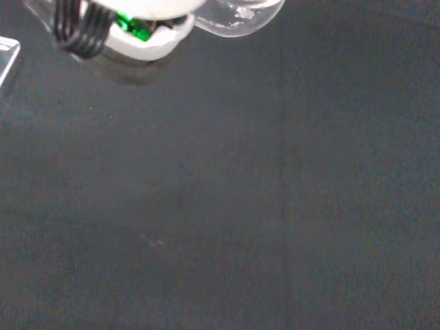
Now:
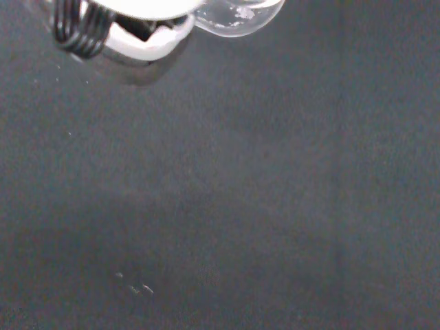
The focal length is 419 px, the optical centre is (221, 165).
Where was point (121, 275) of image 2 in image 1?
[143, 235]
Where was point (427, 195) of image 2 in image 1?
[345, 180]
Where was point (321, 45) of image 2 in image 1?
[268, 83]
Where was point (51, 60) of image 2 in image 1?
[84, 104]
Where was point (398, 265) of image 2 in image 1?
[326, 225]
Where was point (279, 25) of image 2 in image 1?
[237, 71]
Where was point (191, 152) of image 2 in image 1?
[182, 159]
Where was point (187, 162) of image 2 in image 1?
[180, 165]
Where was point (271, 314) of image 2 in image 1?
[241, 257]
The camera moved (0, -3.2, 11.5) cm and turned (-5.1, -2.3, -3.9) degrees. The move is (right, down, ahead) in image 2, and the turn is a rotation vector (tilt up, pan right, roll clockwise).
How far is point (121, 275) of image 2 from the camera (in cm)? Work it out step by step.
Match in image 1: (143, 235)
Lens distortion: small
Corrected for the turn = (143, 235) rotated by (5.1, 2.3, 3.9) degrees = (158, 192)
Disparity in y = 192 - 275 = -83 px
Pixels from centre = 192 - 165 = 27 px
Depth = (focal length · move down - pixels from centre · move ahead) / disparity = (419 · (-3.2) - 27 · 11.5) / (-83) = (-1340.8 - 310.5) / (-83) = -1651.3 / (-83) = 19.9 cm
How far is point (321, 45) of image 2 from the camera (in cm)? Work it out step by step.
Match in image 1: (268, 83)
Lens distortion: small
Corrected for the turn = (268, 83) rotated by (5.1, 2.3, 3.9) degrees = (293, 47)
Disparity in x = 293 - 321 = -28 px
Pixels from centre = 293 - 221 = 72 px
Depth = (focal length · move right - pixels from centre · move ahead) / disparity = (419 · 0 - 72 · 11.5) / (-28) = (0 - 828) / (-28) = -828 / (-28) = 29.6 cm
